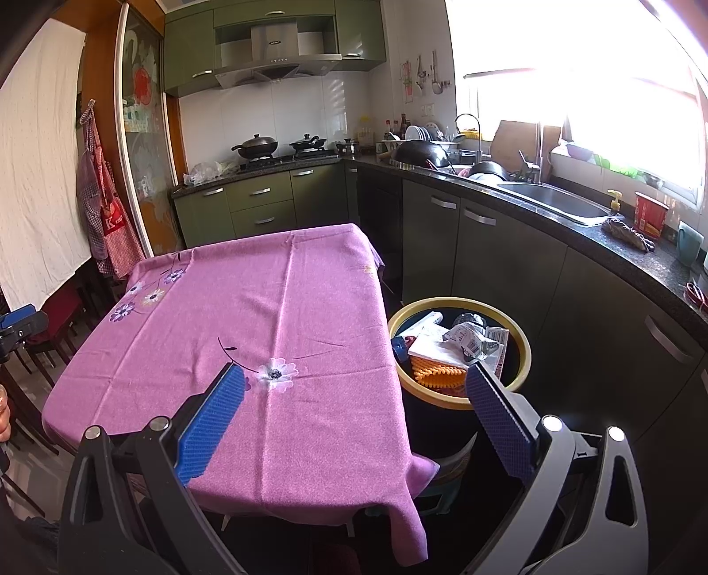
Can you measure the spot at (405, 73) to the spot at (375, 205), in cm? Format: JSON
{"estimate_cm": 119.8}
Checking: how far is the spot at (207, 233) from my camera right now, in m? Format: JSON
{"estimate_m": 1.753}
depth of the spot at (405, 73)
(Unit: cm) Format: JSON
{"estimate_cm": 153.7}
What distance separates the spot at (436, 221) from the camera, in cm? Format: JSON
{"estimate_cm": 94.5}
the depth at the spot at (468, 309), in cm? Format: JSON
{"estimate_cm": 45.7}
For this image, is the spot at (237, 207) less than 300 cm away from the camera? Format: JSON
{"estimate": true}
